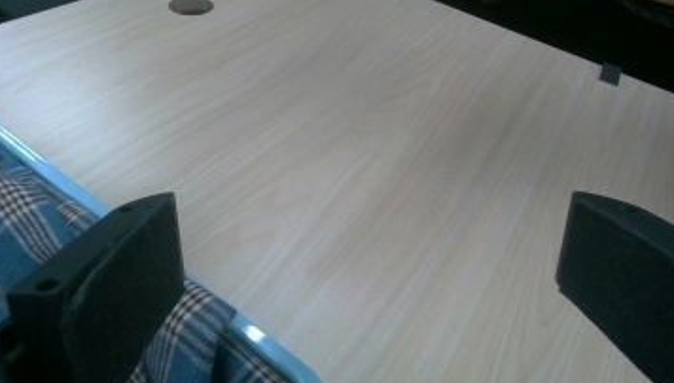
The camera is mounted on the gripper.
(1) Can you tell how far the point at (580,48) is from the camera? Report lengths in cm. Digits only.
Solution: 56.4
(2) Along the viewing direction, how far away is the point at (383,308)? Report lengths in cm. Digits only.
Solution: 24.4
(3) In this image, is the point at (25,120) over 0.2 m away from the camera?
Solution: Yes.
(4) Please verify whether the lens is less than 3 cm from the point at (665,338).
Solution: No.
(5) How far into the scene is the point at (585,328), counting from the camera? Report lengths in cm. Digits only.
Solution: 25.3
